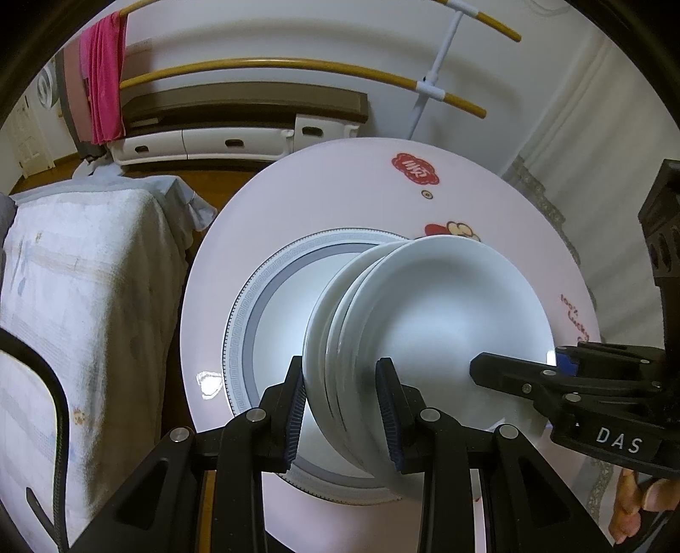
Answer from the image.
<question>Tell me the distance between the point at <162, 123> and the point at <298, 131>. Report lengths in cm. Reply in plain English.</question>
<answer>About 79.5 cm, straight-line.</answer>
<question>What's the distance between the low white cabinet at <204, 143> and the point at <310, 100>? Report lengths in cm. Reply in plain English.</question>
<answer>Somewhere around 59.4 cm.</answer>
